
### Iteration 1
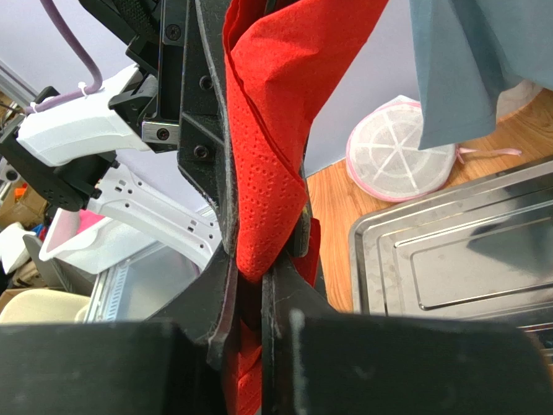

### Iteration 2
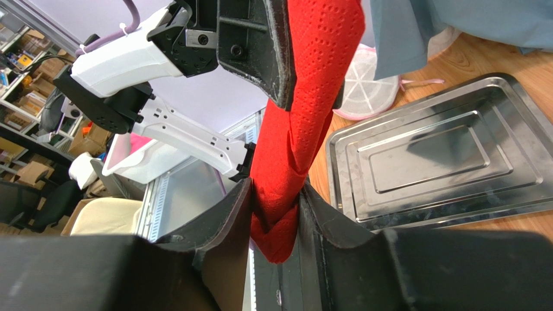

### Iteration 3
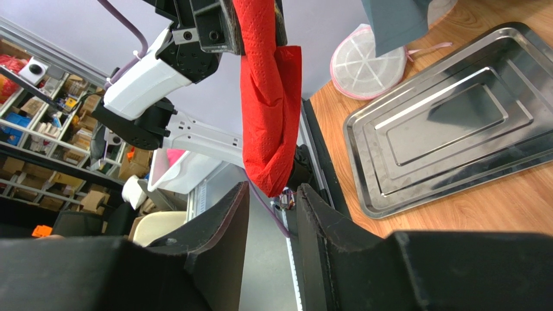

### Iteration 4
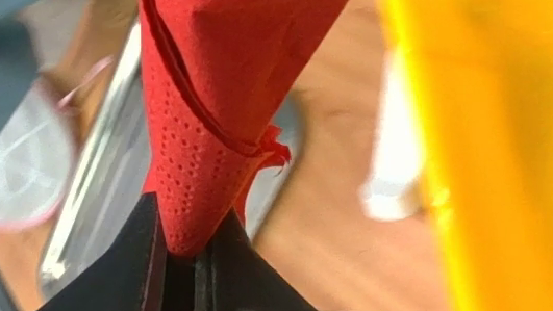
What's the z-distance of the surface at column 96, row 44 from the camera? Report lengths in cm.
About 69.6 cm.
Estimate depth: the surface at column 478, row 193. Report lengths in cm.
Close to 32.1 cm.
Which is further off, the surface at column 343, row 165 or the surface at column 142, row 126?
The surface at column 142, row 126 is more distant.
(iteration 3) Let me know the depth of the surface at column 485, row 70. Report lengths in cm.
Close to 47.1 cm.
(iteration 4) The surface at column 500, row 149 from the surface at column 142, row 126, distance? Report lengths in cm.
About 35.2 cm apart.
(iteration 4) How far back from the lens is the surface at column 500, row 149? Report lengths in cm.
Around 34.2 cm.
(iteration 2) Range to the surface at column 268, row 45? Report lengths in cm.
It's 11.7 cm away.
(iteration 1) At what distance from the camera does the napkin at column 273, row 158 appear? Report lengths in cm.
I'd estimate 10.7 cm.
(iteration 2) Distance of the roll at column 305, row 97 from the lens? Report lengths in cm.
9.5 cm from the camera.
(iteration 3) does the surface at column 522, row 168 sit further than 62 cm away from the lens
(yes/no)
No
